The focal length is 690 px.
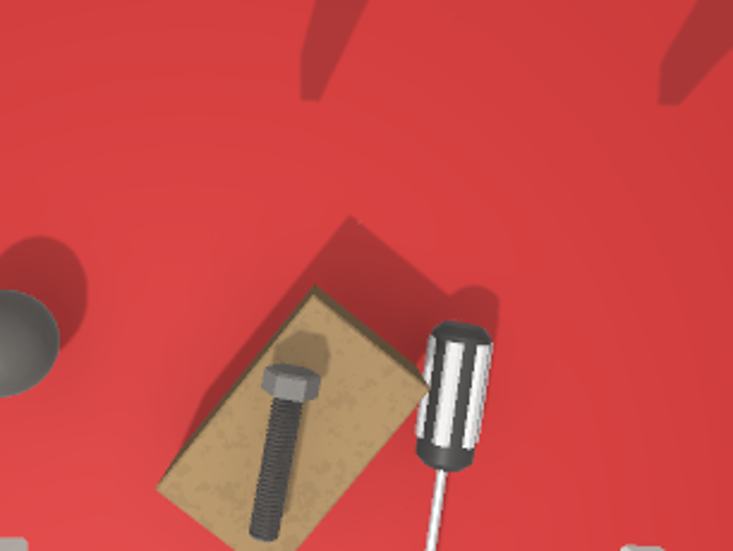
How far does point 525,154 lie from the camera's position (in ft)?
0.838

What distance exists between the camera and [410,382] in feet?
0.731

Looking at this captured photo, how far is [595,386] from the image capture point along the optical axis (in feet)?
0.868

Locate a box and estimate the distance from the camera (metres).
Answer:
(324, 430), 0.223 metres

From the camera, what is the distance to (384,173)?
25.3 centimetres

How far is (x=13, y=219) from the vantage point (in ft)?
0.806

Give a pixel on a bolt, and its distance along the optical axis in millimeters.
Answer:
(279,444), 210 millimeters

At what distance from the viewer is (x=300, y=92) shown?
0.815ft

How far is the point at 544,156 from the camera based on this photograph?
10.08 inches

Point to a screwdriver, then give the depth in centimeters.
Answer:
[449, 427], 23.9 centimeters
